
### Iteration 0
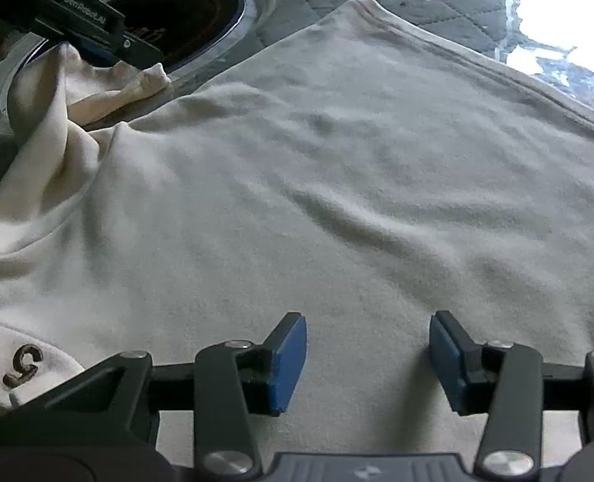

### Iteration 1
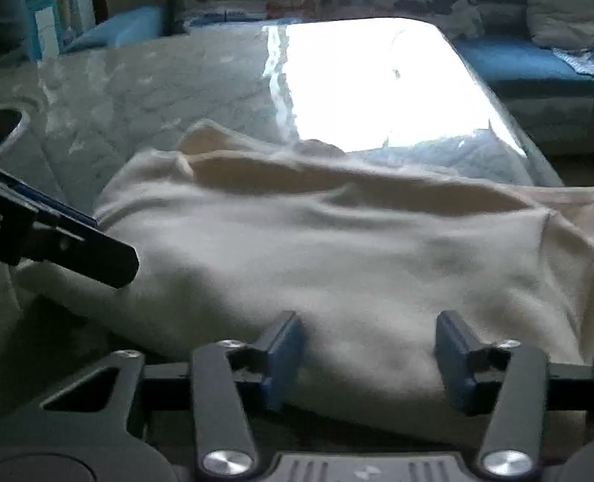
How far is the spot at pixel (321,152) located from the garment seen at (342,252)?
approx. 8.7 centimetres

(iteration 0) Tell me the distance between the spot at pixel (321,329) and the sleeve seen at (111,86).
approx. 24.3 centimetres

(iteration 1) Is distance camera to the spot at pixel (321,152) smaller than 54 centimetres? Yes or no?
yes

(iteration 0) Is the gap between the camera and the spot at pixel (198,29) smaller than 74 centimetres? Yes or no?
yes

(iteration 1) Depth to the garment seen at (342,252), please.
approx. 20.4 centimetres

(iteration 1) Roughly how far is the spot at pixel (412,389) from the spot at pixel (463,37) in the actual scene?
approx. 191.3 centimetres

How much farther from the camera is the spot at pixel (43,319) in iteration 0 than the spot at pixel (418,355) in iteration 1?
4.4 centimetres

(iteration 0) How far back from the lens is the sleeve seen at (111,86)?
approx. 31.3 centimetres

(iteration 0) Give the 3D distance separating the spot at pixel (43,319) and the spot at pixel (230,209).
approx. 10.5 centimetres

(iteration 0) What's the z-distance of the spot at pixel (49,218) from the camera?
approx. 23.4 centimetres

